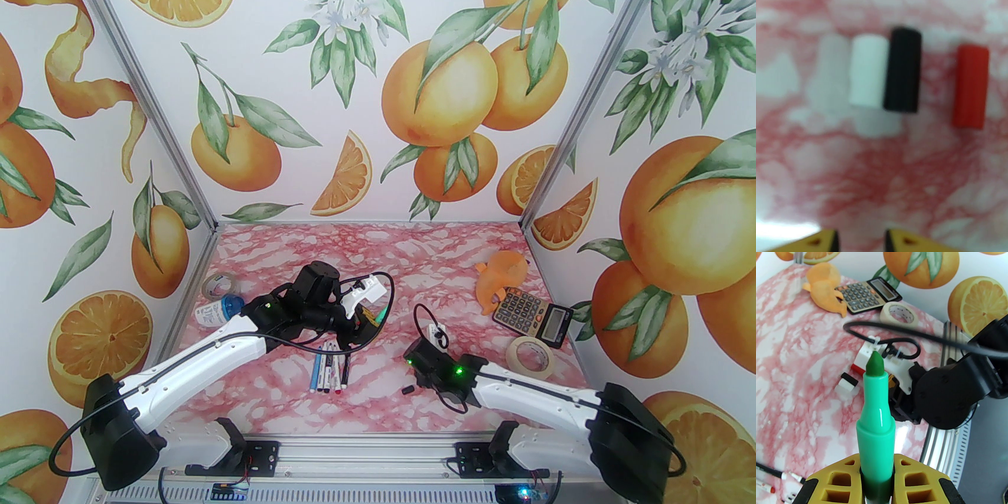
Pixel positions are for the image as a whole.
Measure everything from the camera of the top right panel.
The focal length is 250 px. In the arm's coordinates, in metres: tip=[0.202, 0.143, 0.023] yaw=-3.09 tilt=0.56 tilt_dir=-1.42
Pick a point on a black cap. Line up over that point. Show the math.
Black cap: pixel (903, 70)
Spot straight below the gripper: (870, 221)
Error right in the picture: about 0.015 m
Error up in the picture: about 0.070 m
Picture right, in the arm's axes = (cos(yaw), sin(yaw)) = (cos(-3.09), sin(-3.09)) = (-0.999, -0.052)
Picture up, in the arm's axes = (-sin(yaw), cos(yaw)) = (0.052, -0.999)
Move = error right * picture right + error up * picture up = 0.015 * (-0.999, -0.052) + 0.070 * (0.052, -0.999) = (-0.011, -0.071) m
New position = tip + move = (0.202, 0.143) + (-0.011, -0.071) = (0.191, 0.072) m
Distance to move = sqrt((-0.011)^2 + (-0.071)^2) = 0.072 m
Lined up before moving (within 0.02 m)? 0.072 >= 0.02, so no
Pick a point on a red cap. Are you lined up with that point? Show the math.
Red cap: pixel (970, 86)
Spot straight below the gripper: (870, 221)
Error right in the picture: about 0.045 m
Error up in the picture: about 0.063 m
Picture right, in the arm's axes = (cos(yaw), sin(yaw)) = (cos(-3.09), sin(-3.09)) = (-0.999, -0.052)
Picture up, in the arm's axes = (-sin(yaw), cos(yaw)) = (0.052, -0.999)
Move = error right * picture right + error up * picture up = 0.045 * (-0.999, -0.052) + 0.063 * (0.052, -0.999) = (-0.042, -0.065) m
New position = tip + move = (0.202, 0.143) + (-0.042, -0.065) = (0.160, 0.078) m
Distance to move = sqrt((-0.042)^2 + (-0.065)^2) = 0.077 m
Lined up (within 0.02 m)? 0.077 >= 0.02, so no
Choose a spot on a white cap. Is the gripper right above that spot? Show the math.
White cap: pixel (867, 73)
Spot straight below the gripper: (870, 221)
Error right in the picture: about 0.000 m
Error up in the picture: about 0.069 m
Picture right, in the arm's axes = (cos(yaw), sin(yaw)) = (cos(-3.09), sin(-3.09)) = (-0.999, -0.052)
Picture up, in the arm's axes = (-sin(yaw), cos(yaw)) = (0.052, -0.999)
Move = error right * picture right + error up * picture up = 0.000 * (-0.999, -0.052) + 0.069 * (0.052, -0.999) = (0.004, -0.069) m
New position = tip + move = (0.202, 0.143) + (0.004, -0.069) = (0.206, 0.074) m
Distance to move = sqrt(0.004^2 + (-0.069)^2) = 0.069 m
Lined up (within 0.02 m)? 0.069 >= 0.02, so no
